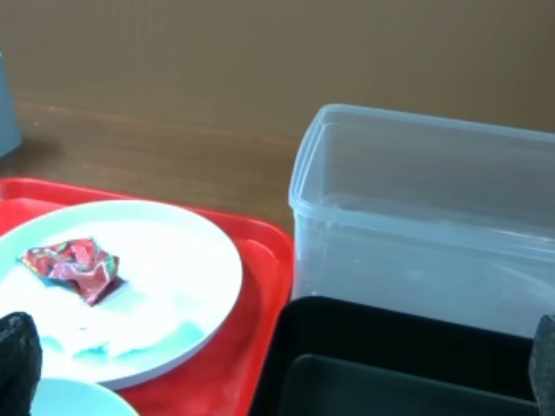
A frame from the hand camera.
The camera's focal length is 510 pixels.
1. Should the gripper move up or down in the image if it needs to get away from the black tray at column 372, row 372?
up
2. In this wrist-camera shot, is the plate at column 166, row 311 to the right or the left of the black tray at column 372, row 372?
left
